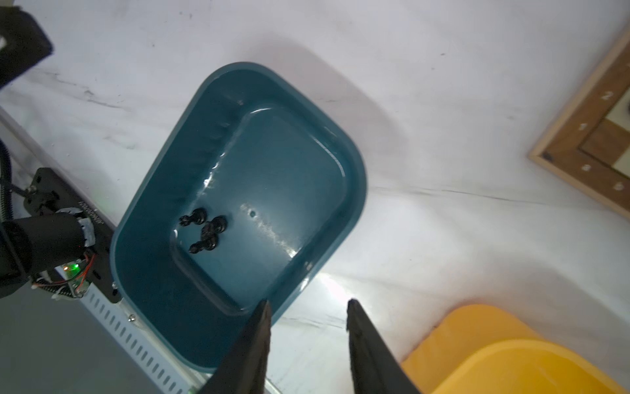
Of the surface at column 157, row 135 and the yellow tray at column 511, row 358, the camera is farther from the surface at column 157, row 135.
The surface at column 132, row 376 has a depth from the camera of 30.7 cm.
